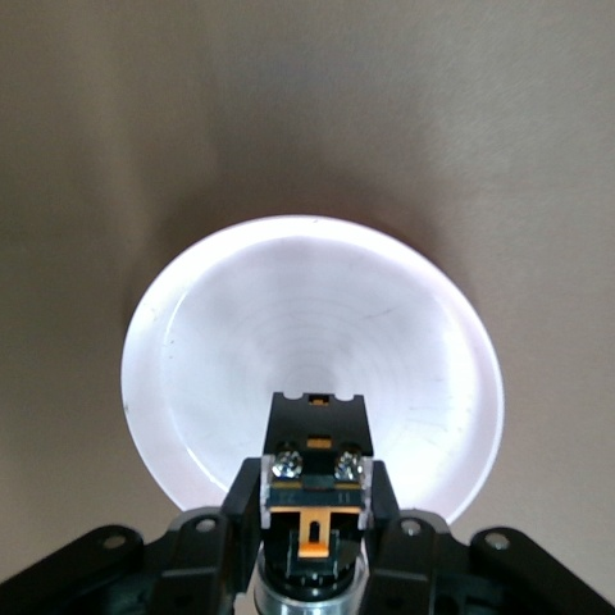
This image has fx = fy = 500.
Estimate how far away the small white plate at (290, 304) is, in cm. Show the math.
Real span ≈ 18.2 cm
Opposite edges: (123, 357), (498, 374)
Span in the image = sqrt((498 - 123)^2 + (374 - 357)^2) = 375 px
Distance = focal length * real span / span in the image = 500 * 18.2 / 375 = 24.3 cm
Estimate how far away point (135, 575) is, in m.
0.106
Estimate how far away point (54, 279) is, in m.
0.256
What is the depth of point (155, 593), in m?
0.090
